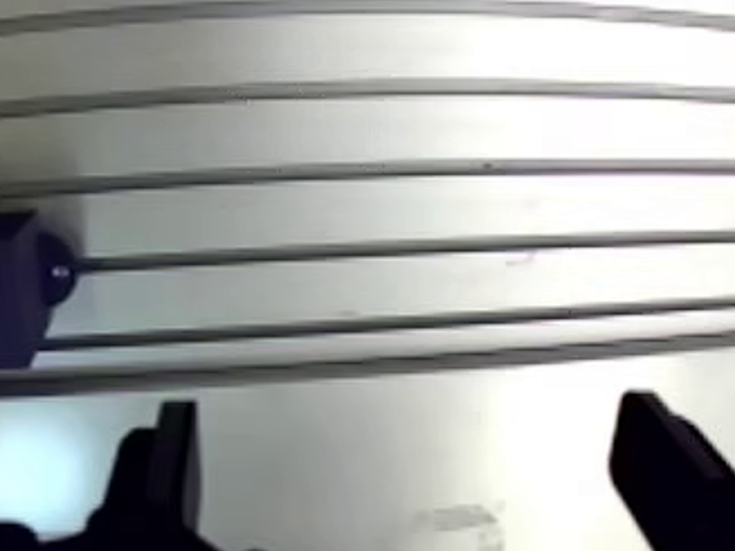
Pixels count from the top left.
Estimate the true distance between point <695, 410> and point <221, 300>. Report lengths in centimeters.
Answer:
35.6 cm
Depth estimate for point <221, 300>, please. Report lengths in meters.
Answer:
0.529 m
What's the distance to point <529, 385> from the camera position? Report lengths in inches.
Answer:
22.6 in
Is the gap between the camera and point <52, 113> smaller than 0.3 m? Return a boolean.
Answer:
False
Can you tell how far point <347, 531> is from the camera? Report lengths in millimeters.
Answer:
585 mm
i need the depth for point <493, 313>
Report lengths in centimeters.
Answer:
56.9 cm
